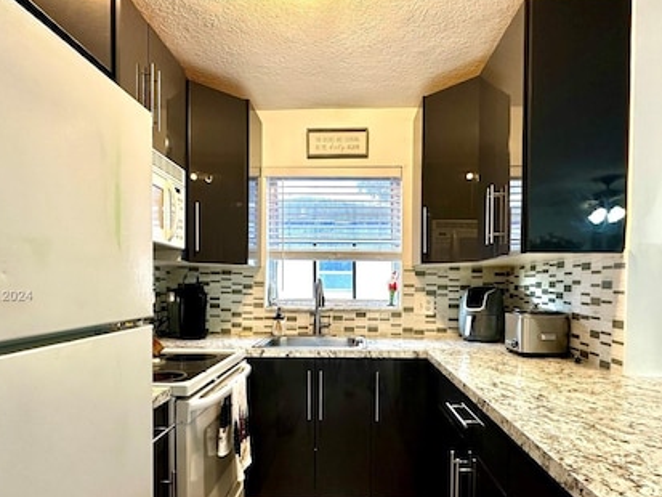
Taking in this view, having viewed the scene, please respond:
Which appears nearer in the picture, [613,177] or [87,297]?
[87,297]

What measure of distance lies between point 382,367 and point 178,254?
48.8 inches

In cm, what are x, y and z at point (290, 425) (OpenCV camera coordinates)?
(-21, 97, 217)

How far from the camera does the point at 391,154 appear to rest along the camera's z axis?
2908 mm

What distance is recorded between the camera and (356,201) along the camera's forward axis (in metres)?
2.93

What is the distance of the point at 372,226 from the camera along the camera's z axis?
2902mm

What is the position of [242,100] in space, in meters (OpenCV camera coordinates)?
(-0.52, -0.85, 2.61)

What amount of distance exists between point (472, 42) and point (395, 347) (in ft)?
5.15

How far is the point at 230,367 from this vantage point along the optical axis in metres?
1.86

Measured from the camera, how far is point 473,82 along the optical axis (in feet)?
7.51

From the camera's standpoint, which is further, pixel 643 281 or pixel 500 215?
pixel 500 215

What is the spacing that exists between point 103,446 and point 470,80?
2.30 m

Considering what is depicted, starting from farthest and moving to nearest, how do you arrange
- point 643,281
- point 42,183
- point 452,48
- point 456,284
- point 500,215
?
1. point 456,284
2. point 452,48
3. point 500,215
4. point 643,281
5. point 42,183

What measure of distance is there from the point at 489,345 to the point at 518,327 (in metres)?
0.50

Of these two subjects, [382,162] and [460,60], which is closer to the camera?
[460,60]

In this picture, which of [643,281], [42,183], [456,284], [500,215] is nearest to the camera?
[42,183]

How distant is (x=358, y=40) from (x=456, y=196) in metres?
0.93

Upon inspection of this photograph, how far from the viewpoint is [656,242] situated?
1527 mm

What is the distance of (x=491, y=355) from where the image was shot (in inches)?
79.3

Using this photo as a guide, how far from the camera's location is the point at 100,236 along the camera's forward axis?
0.75m

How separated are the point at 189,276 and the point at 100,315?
2.21 metres

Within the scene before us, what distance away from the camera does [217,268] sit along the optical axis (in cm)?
289

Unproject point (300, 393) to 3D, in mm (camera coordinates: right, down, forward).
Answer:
(-162, 794, 2190)
